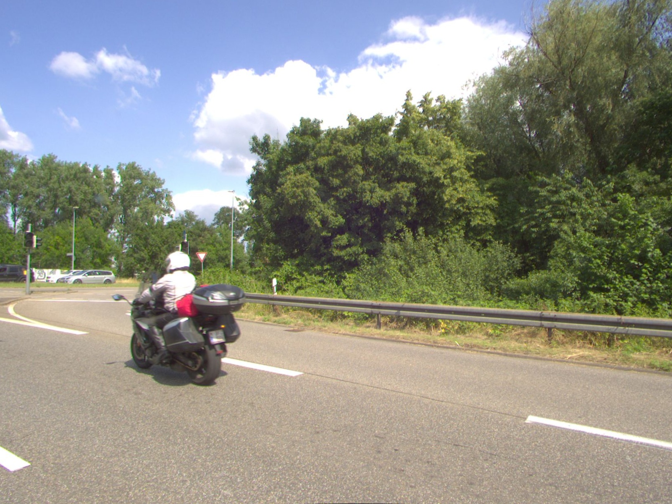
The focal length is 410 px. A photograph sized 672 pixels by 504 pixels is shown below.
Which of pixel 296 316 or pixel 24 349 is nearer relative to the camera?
pixel 24 349

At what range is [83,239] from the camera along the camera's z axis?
7913 centimetres

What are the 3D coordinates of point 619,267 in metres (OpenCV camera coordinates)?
(7.35, 0.38, 10.35)

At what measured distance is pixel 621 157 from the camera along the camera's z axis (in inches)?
730

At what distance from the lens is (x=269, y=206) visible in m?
27.8

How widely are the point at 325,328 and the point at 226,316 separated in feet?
19.7

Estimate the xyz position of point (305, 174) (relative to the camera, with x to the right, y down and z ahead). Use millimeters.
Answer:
(-1863, -4613, 25691)

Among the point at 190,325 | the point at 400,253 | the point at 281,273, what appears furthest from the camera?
the point at 281,273

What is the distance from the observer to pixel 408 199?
74.7ft

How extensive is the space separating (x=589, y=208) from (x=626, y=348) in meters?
11.2

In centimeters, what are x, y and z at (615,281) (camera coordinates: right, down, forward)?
(717, 72, 1022)

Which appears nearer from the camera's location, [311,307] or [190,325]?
[190,325]

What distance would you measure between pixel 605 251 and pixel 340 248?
1404cm

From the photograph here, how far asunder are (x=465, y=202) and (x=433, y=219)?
6.78 feet

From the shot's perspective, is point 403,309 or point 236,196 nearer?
point 403,309

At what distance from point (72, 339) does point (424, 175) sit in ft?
59.8

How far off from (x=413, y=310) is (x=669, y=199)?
10.6 meters

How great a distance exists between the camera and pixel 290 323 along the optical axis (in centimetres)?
1166

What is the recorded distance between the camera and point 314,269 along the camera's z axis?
22684 millimetres

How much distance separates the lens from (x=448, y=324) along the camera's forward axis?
1015cm

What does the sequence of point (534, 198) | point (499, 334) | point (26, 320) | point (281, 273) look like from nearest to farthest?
point (499, 334), point (26, 320), point (281, 273), point (534, 198)

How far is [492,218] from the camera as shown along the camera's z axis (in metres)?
23.3

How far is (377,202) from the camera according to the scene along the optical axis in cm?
2044
